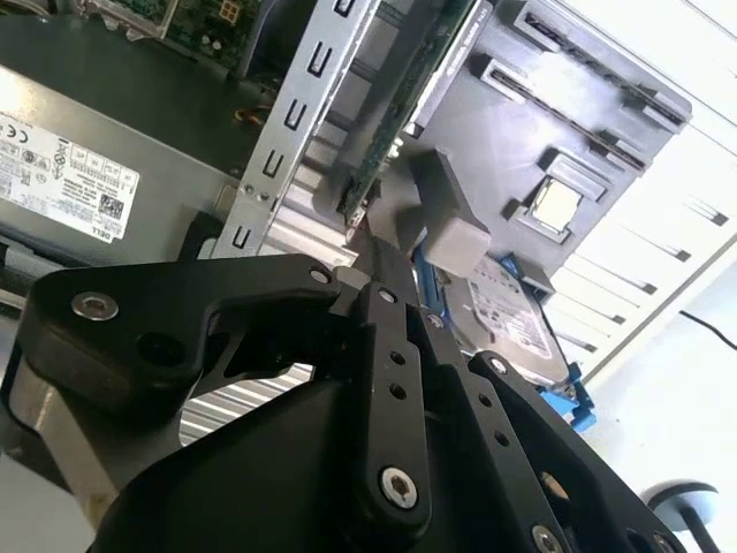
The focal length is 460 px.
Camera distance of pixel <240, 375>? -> Maybe 3.9 in.
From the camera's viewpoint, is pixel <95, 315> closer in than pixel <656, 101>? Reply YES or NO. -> YES
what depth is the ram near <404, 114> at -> Depth: 10.4 in.
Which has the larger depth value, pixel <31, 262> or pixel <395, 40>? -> Pixel <395, 40> is deeper.
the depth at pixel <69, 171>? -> Close to 8.0 in.
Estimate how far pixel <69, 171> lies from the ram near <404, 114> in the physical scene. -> My estimate is 6.8 in.
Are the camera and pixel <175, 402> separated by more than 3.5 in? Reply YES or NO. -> NO
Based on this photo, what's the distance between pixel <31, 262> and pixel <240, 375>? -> The distance is about 7.1 in.
